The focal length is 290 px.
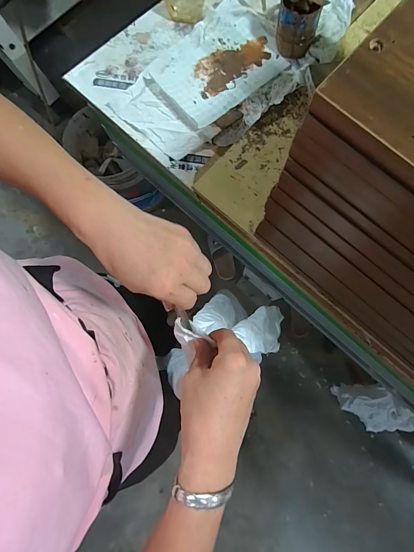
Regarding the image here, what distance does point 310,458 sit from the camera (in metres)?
1.17

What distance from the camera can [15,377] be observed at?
0.22 m

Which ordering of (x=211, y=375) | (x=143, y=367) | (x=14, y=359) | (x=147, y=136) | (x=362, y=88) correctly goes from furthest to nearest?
(x=147, y=136)
(x=143, y=367)
(x=211, y=375)
(x=14, y=359)
(x=362, y=88)

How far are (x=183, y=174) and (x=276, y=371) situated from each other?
1.00 meters

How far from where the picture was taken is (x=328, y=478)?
1.14 metres

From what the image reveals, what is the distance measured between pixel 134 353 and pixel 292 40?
55.0 cm

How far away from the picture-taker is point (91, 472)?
0.875 ft

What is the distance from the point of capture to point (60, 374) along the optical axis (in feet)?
0.83

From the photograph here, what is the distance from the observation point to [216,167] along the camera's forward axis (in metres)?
0.44

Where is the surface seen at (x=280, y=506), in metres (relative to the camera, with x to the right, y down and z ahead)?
(0.294, 0.879, 1.153)

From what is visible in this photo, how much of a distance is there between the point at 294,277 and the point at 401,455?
119.3cm

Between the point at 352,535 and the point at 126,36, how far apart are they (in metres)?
1.68

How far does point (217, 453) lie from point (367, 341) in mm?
269

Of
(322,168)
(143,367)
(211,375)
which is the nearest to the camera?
(322,168)

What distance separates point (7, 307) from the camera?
0.23m

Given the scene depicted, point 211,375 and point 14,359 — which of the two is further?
point 211,375

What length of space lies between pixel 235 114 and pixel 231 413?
1.396 ft

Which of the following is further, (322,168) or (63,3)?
(63,3)

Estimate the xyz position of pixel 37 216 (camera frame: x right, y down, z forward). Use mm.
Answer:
(-773, -292, 1444)

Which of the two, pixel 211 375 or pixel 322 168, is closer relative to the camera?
pixel 322 168

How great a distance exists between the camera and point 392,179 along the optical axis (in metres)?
0.16

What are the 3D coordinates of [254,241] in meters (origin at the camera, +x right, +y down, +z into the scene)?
(0.074, -0.054, 0.426)

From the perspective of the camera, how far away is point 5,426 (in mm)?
204
